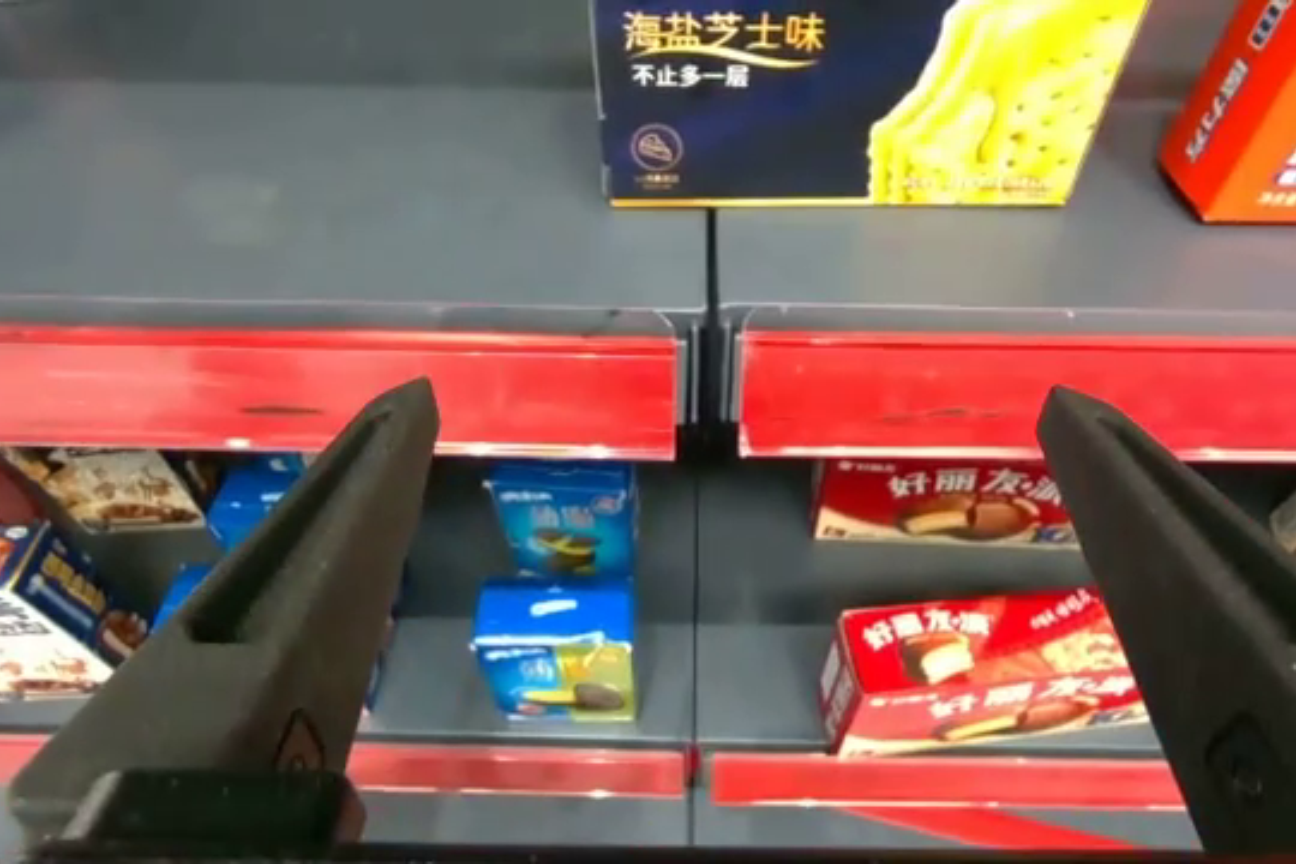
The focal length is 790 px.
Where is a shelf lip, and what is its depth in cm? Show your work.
Position in the image: (207, 387)
Edges: (300, 448), (302, 330)
Span in pixels = √((302 − 300)² + (448 − 330)²) = 118 px
Physical span ≈ 3.8 cm
Distance = focal length × physical span / span in pixels = 790 × 3.8 / 118 = 25.4 cm
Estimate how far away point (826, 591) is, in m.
0.614
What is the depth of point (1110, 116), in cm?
30.7
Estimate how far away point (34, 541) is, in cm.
46.9
